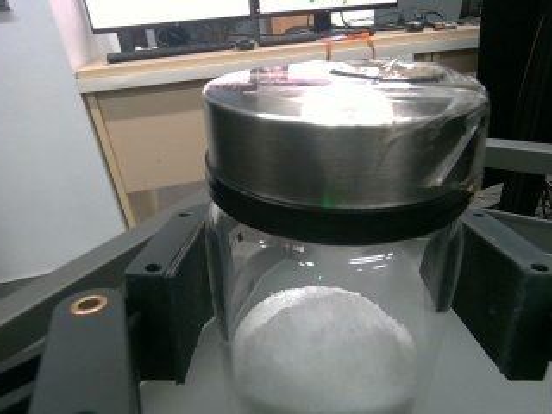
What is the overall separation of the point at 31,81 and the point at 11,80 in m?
0.053

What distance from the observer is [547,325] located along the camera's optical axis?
71 mm

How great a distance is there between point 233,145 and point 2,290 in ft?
5.396

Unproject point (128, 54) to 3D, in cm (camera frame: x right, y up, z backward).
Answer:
(-53.2, 55.2, -136.4)

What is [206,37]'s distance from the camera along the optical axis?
5.475ft

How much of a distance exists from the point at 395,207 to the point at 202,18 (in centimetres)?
174.1

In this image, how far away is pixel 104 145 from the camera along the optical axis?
4.196 ft

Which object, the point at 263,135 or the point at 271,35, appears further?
the point at 271,35

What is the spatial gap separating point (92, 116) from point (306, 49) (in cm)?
76.8

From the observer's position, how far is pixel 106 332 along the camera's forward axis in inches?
2.40

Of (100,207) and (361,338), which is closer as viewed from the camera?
(361,338)

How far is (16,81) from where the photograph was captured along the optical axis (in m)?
1.126

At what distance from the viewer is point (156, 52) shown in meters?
1.391

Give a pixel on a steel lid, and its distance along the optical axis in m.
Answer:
(344, 130), 0.056 m

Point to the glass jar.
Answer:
[335, 285]

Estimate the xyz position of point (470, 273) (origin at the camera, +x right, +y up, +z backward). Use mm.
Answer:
(46, -16, -87)

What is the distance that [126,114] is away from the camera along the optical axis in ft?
4.116

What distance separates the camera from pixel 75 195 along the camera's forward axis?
4.307 feet
